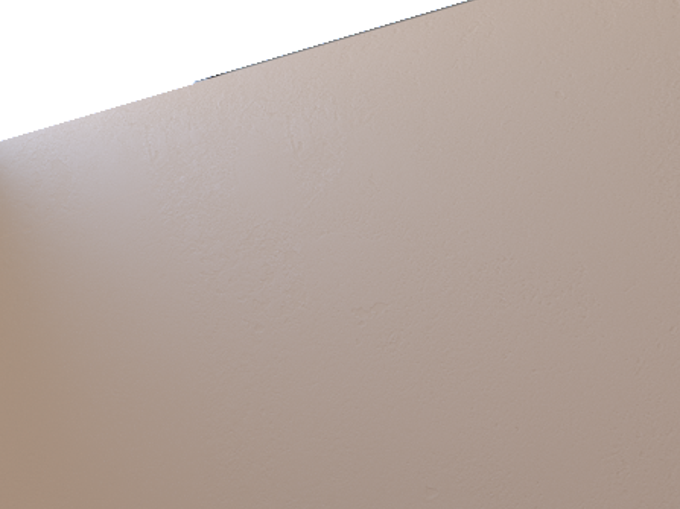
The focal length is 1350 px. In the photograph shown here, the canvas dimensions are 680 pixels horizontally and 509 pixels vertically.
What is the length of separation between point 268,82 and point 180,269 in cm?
40

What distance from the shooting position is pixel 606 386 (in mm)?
2239

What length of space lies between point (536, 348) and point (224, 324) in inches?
23.6

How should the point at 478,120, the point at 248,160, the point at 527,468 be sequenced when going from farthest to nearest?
the point at 248,160
the point at 478,120
the point at 527,468

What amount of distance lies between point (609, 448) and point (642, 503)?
99 millimetres

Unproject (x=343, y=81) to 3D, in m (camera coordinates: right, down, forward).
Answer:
(0.01, -0.33, 2.56)

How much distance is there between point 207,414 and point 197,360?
104mm

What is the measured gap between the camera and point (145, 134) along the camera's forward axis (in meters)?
2.71

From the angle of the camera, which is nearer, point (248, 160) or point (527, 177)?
point (527, 177)

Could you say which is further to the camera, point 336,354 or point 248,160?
point 248,160

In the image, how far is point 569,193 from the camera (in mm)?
2332

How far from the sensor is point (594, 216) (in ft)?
7.56

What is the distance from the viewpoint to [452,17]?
2.50 meters

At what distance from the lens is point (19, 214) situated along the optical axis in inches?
110

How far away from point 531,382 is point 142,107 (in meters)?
0.99

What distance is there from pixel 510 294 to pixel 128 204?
2.66ft

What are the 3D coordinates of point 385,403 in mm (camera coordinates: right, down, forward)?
(79, 261, 2380)

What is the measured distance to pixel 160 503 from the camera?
8.25ft

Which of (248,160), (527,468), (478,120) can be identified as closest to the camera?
(527,468)

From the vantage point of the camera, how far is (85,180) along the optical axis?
8.98ft

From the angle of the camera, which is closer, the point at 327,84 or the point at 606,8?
the point at 606,8

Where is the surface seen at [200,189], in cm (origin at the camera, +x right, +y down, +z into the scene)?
(-27, -13, 263)

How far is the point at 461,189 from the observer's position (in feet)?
7.91
